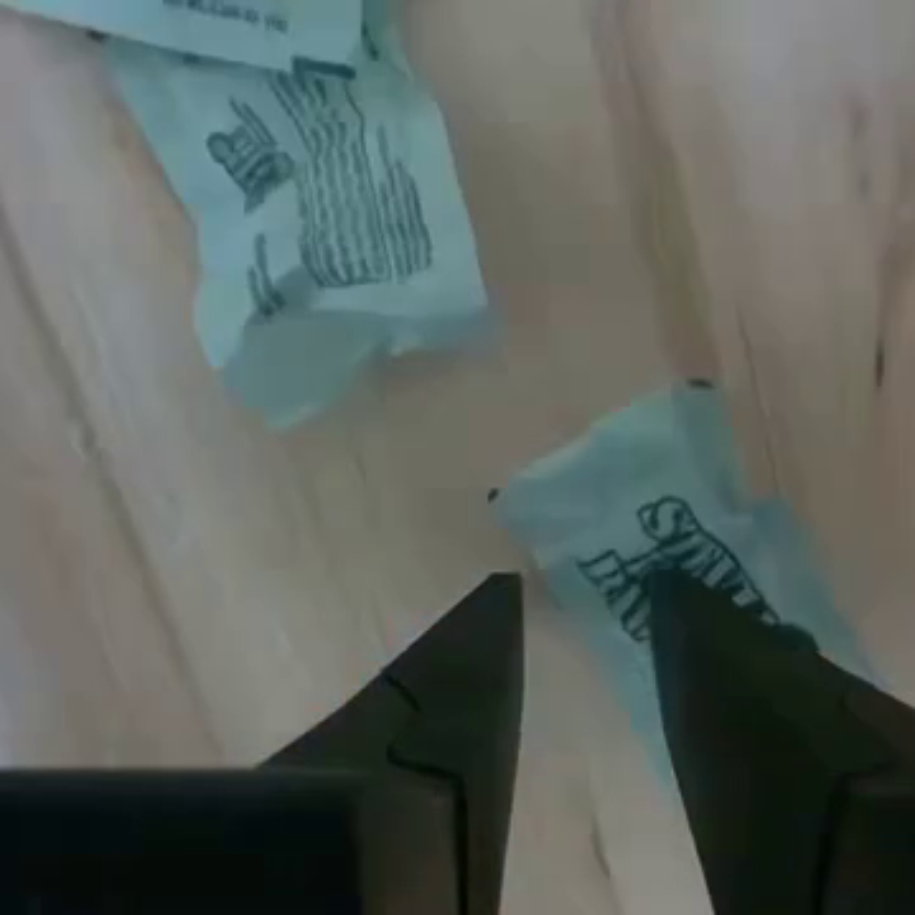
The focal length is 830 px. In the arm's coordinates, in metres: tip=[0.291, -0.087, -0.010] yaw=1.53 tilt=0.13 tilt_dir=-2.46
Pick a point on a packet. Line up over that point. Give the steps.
Packet: at (641, 542)
Spot straight below the gripper: (589, 579)
Error right in the image ≈ 0.007 m
Error up in the image ≈ 0.006 m
Image right, in the arm's axes = (cos(yaw), sin(yaw)) = (cos(1.53), sin(1.53)) = (0.041, 0.999)
Image up, in the arm's axes = (-sin(yaw), cos(yaw)) = (-0.999, 0.041)
Move = error right × image right + error up × image up = 0.007 × (0.041, 0.999) + 0.006 × (-0.999, 0.041) = (-0.006, 0.007) m
Target = tip + move = (0.291, -0.087) + (-0.006, 0.007) = (0.285, -0.080) m
Length of the move = √((-0.006)² + 0.007²) = 0.009 m
Lined up to begin with (within 0.02 m)? 0.009 < 0.02, so yes
